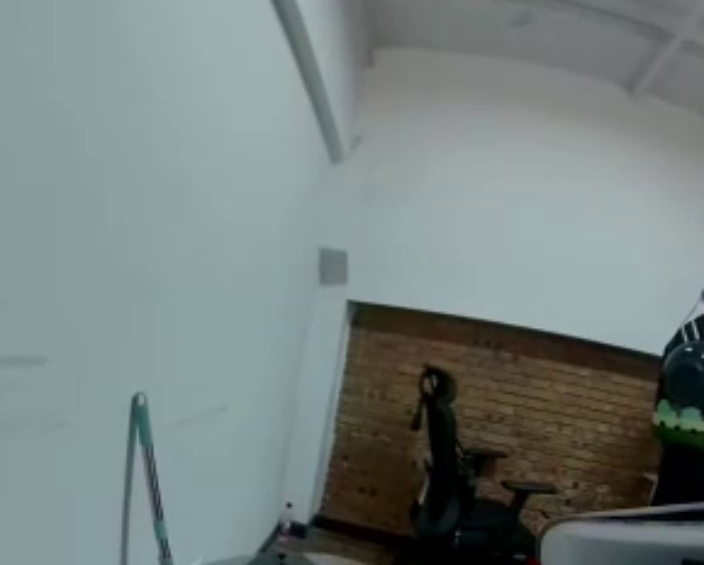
**How far away from the viewer does pixel (235, 395) sit?**
3.4 feet

**Of pixel (252, 551) and pixel (485, 493), which sits deeper in the scene?**
pixel (485, 493)

**what depth is pixel (559, 368) at**
6.7 feet

**camera to pixel (20, 166) distance pls**
1.1 feet

**If you measured from the camera, would pixel (451, 527) or pixel (590, 332) be closer?**
pixel (451, 527)

**What distance is there between pixel (20, 166) and pixel (559, 368)?**
7.9 feet

